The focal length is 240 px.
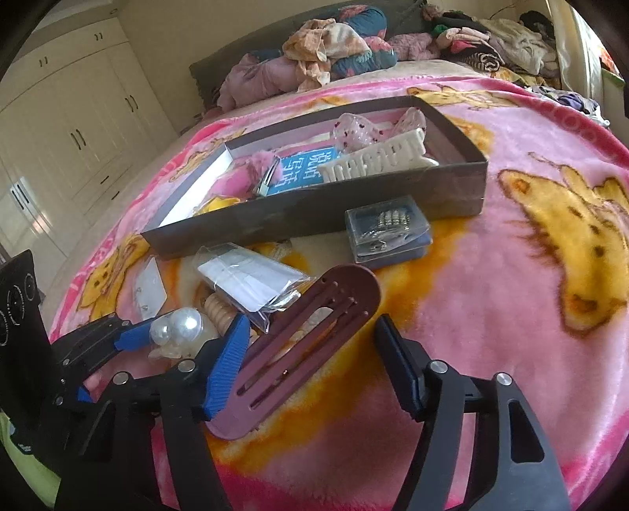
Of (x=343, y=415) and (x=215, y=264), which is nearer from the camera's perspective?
(x=343, y=415)

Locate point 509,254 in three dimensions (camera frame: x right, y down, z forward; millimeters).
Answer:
(113, -2, 104)

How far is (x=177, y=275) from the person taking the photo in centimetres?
19.6

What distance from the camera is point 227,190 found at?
286 millimetres

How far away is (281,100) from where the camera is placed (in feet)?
2.90

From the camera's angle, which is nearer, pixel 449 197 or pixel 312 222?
pixel 449 197

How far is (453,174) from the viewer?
4.62 inches

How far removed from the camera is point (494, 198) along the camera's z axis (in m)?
0.14

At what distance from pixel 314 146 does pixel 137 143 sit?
2713mm

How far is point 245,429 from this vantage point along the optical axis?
0.09 metres

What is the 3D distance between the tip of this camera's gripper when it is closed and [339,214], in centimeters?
7.1

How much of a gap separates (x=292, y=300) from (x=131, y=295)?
0.668 feet

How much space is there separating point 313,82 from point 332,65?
16.2cm

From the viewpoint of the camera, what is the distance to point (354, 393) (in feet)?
0.33

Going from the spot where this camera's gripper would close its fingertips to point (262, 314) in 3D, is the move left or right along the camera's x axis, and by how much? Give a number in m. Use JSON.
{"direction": "left", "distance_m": 0.026}

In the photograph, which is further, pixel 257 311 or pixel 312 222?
pixel 312 222

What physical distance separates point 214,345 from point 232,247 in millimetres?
97

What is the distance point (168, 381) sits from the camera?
0.208ft

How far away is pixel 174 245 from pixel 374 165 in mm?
185

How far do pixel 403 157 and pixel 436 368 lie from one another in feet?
0.37

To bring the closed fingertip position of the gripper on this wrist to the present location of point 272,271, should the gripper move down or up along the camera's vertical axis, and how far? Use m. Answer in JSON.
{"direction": "up", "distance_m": 0.029}

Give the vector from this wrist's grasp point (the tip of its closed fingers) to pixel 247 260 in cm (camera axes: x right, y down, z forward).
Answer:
(-4.3, -3.5, 2.2)

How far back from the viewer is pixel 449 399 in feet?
0.18

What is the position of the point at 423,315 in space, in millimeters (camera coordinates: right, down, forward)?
(55, 29, 109)

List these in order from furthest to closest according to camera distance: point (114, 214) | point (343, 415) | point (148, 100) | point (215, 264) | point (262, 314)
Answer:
point (148, 100)
point (114, 214)
point (215, 264)
point (262, 314)
point (343, 415)

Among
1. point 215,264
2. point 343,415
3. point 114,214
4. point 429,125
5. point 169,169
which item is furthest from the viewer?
point 114,214

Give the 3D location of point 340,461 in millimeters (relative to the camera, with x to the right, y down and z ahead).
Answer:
(12, 90, 78)
